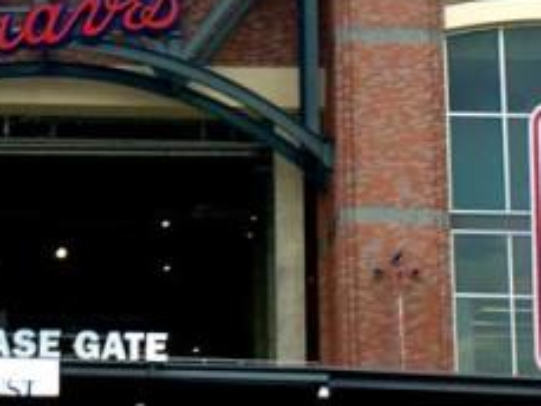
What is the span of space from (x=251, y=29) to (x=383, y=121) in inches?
177

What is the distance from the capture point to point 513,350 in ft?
131

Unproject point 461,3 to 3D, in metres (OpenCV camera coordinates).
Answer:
(4.00, -4.24, 41.67)

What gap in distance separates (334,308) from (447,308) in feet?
8.81

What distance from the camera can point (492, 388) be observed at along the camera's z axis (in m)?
32.0

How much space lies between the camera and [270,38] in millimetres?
43450

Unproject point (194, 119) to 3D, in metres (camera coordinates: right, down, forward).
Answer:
(-1.80, -1.99, 45.44)

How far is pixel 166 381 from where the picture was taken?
31184 mm

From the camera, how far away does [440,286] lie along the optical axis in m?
39.9

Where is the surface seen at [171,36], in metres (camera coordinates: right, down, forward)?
(-2.15, -3.62, 41.55)

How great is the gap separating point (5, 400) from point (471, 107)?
14.7m

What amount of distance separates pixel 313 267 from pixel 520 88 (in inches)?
292

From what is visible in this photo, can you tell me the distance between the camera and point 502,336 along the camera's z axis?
1585 inches

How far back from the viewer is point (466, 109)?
1636 inches

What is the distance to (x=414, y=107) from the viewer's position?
134ft

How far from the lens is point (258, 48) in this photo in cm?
4340
